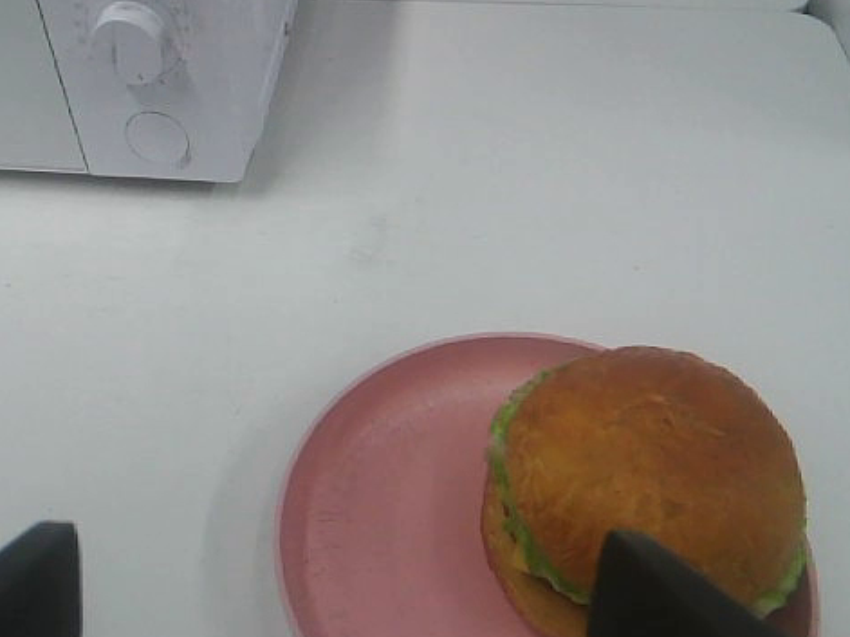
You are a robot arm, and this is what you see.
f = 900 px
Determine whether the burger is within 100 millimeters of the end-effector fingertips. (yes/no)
No.
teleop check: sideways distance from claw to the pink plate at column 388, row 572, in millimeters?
right by 23
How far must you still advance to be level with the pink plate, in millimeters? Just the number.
210
